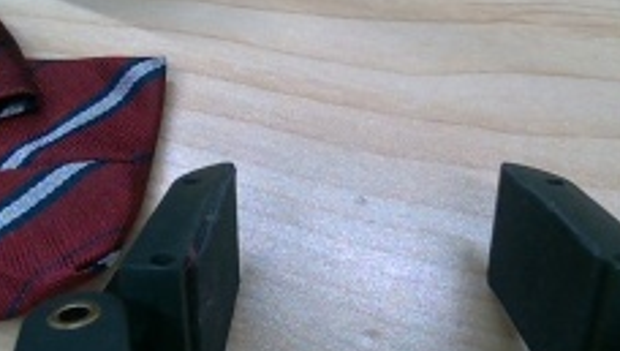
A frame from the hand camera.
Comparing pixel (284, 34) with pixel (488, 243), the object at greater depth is pixel (284, 34).
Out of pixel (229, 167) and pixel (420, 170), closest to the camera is pixel (229, 167).
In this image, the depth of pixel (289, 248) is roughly 111 mm.
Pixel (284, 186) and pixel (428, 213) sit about 29 mm from each other.
